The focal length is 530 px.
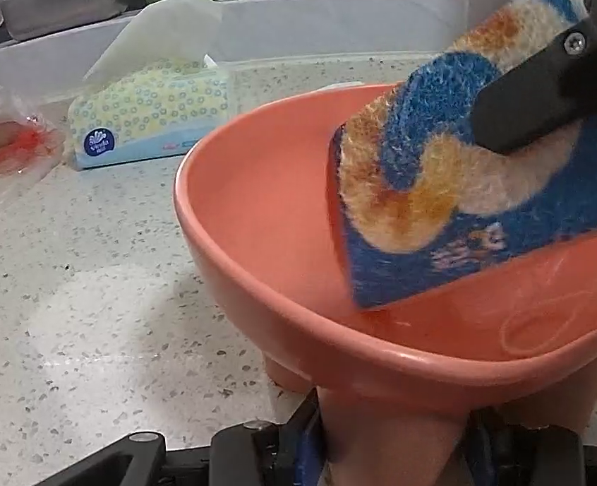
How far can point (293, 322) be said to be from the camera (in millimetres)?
89

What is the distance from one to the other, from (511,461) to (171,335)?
6.12 inches

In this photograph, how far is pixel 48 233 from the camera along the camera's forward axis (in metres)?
0.303

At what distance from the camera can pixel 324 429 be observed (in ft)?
0.393

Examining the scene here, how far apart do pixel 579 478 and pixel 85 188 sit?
35.9cm

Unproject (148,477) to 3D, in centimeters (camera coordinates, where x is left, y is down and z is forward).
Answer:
(2.7, 3.8, 8.0)

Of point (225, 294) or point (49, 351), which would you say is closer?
point (225, 294)

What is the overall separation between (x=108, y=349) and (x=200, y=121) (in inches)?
8.45

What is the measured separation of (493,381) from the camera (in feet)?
0.270

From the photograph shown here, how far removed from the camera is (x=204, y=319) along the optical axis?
21.8cm

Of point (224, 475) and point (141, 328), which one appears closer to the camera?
point (224, 475)

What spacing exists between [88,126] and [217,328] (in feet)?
0.783

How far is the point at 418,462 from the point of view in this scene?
0.108 metres

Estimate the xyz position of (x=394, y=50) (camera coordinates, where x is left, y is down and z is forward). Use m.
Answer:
(-0.083, -0.179, 0.456)

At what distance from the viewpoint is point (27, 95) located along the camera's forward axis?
0.447 metres

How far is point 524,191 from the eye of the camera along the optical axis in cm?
11.6

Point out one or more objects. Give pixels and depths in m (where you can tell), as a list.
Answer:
- tissue box [153, 120]: 0.374 m
- salmon-orange footed bowl [280, 233]

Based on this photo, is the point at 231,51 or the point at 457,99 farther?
the point at 231,51
